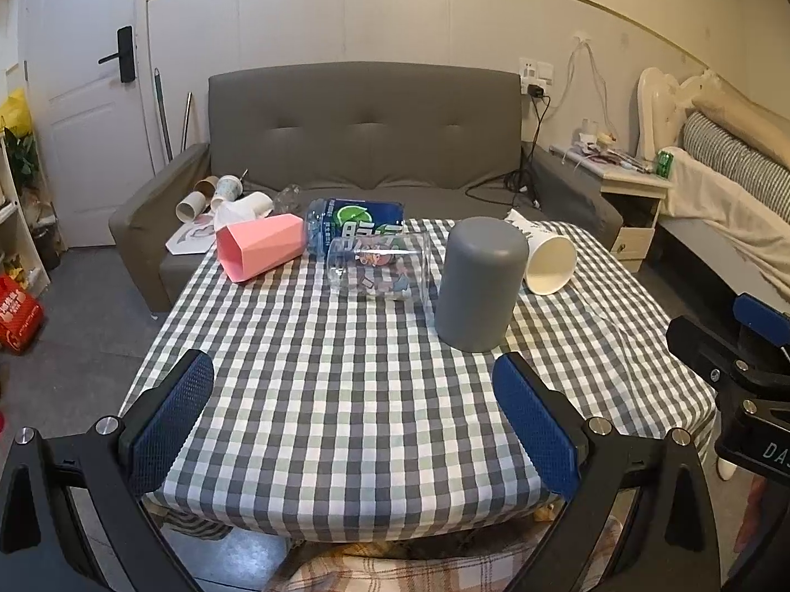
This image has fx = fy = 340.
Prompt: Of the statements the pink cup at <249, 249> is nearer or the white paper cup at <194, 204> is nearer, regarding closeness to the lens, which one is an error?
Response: the white paper cup is nearer

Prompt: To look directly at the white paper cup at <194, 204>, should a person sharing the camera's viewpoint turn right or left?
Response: left

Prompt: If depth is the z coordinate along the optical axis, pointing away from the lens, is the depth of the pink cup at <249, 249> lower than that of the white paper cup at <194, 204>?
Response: yes

